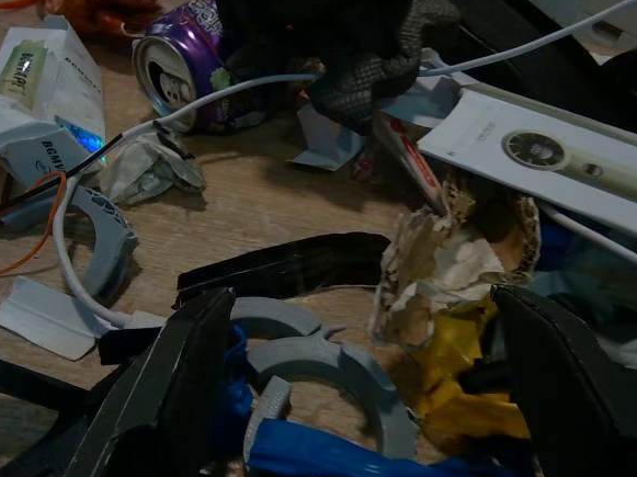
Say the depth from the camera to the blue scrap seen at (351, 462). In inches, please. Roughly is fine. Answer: around 6 in
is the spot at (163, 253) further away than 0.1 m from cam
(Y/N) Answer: Y
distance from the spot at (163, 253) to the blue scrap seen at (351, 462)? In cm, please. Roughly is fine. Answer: around 14 cm
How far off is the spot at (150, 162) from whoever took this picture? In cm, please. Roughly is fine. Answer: around 25 cm
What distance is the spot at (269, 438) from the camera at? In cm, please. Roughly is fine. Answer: around 15 cm
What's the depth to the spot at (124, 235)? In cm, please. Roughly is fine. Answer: around 22 cm
